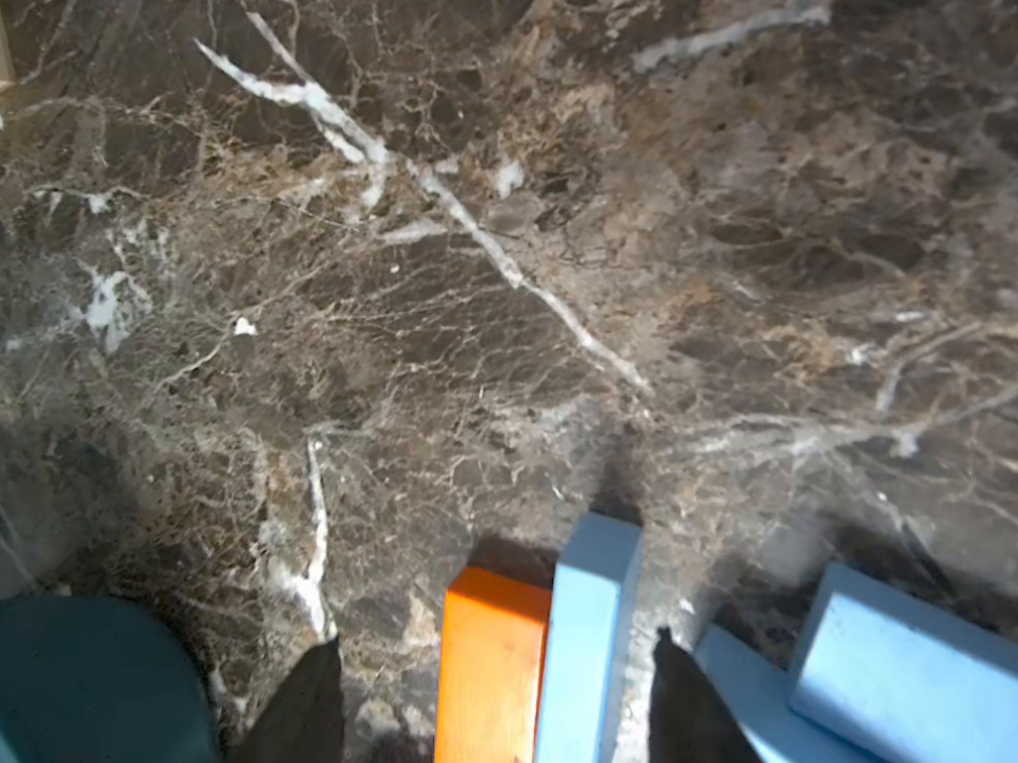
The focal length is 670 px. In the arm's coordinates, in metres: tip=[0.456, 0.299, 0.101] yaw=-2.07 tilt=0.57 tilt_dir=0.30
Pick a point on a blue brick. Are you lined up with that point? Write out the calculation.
Blue brick: at (589, 653)
Where the gripper would land: (629, 475)
Offset right in the picture ≈ -0.003 m
Offset up in the picture ≈ -0.030 m
Picture right, in the arm's axes = (cos(yaw), sin(yaw)) = (cos(-2.07), sin(-2.07)) = (-0.479, -0.878)
Picture up, in the arm's axes = (-sin(yaw), cos(yaw)) = (0.878, -0.479)
Move = offset right * picture right + offset up * picture up = -0.003 * (-0.479, -0.878) + (-0.030) * (0.878, -0.479) = (-0.025, 0.017) m
Goal = tip + move = (0.456, 0.299) + (-0.025, 0.017) = (0.431, 0.316) m
Length of the move = sqrt((-0.025)^2 + 0.017^2) = 0.030 m
Lined up (within 0.02 m)? 0.030 >= 0.02, so no
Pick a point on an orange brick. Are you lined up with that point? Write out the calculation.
Orange brick: at (486, 714)
Where the gripper would land: (629, 475)
Offset right in the picture ≈ -0.034 m
Offset up in the picture ≈ -0.062 m
Picture right, in the arm's axes = (cos(yaw), sin(yaw)) = (cos(-2.07), sin(-2.07)) = (-0.479, -0.878)
Picture up, in the arm's axes = (-sin(yaw), cos(yaw)) = (0.878, -0.479)
Move = offset right * picture right + offset up * picture up = -0.034 * (-0.479, -0.878) + (-0.062) * (0.878, -0.479) = (-0.038, 0.060) m
Goal = tip + move = (0.456, 0.299) + (-0.038, 0.060) = (0.418, 0.359) m
Length of the move = sqrt((-0.038)^2 + 0.060^2) = 0.071 m
Lined up (within 0.02 m)? 0.071 >= 0.02, so no
